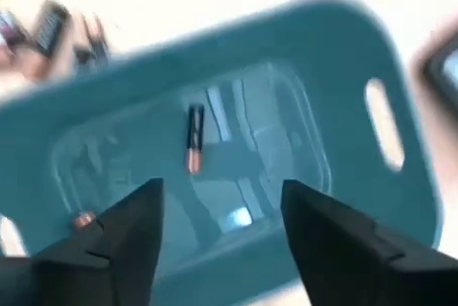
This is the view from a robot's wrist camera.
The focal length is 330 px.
1. How far is the dark coppery battery laterally from where the fingertips are, in m? Format: JSON Count right as positive.
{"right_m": -0.01}
2. How far is the dark coppery battery beyond where the jaws currently end, along the gripper axis, in m? Format: JSON
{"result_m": 0.11}
